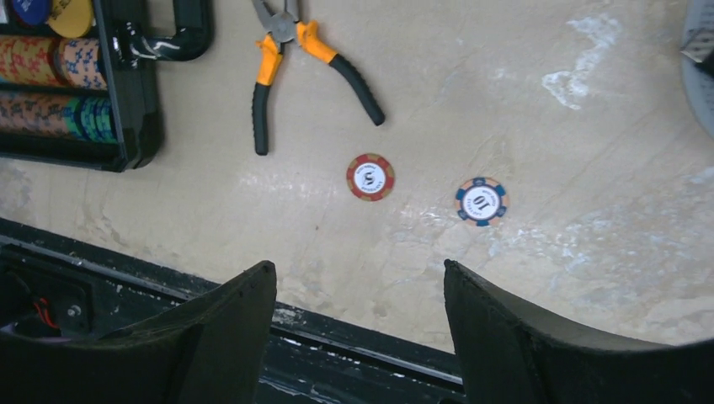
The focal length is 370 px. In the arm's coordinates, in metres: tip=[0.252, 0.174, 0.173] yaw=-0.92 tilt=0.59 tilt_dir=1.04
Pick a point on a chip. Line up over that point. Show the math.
Chip: at (482, 198)
Going straight down, the gripper lands at: (409, 186)
Error right in the image ≈ 0.059 m
Error up in the image ≈ -0.006 m
Image right, in the arm's axes = (cos(yaw), sin(yaw)) = (cos(-0.92), sin(-0.92)) = (0.606, -0.796)
Image up, in the arm's axes = (-sin(yaw), cos(yaw)) = (0.796, 0.606)
Move = error right × image right + error up × image up = 0.059 × (0.606, -0.796) + (-0.006) × (0.796, 0.606) = (0.031, -0.051) m
Goal = tip + move = (0.252, 0.174) + (0.031, -0.051) = (0.283, 0.123) m
Distance to move = √(0.031² + (-0.051)²) = 0.060 m
Lined up already (within 0.02 m)? 0.060 ≥ 0.02, so no
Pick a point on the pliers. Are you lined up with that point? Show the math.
Pliers: at (284, 25)
Going straight down, the gripper lands at: (409, 186)
Error right in the image ≈ -0.095 m
Error up in the image ≈ 0.121 m
Image right, in the arm's axes = (cos(yaw), sin(yaw)) = (cos(-0.92), sin(-0.92)) = (0.606, -0.796)
Image up, in the arm's axes = (-sin(yaw), cos(yaw)) = (0.796, 0.606)
Move = error right × image right + error up × image up = -0.095 × (0.606, -0.796) + 0.121 × (0.796, 0.606) = (0.039, 0.149) m
Goal = tip + move = (0.252, 0.174) + (0.039, 0.149) = (0.291, 0.323) m
Distance to move = √(0.039² + 0.149²) = 0.154 m
Lined up (within 0.02 m)? 0.154 ≥ 0.02, so no
